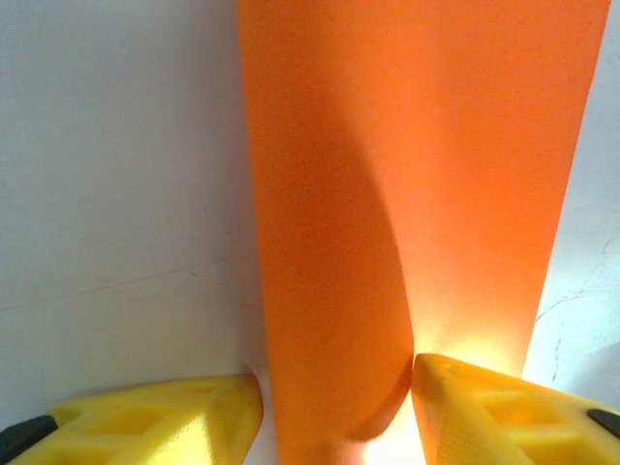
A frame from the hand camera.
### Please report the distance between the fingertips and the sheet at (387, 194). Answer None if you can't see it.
Roughly 48 millimetres.

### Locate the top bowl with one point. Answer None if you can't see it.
None

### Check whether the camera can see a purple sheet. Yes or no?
No.

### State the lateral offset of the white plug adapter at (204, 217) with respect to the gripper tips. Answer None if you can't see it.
None

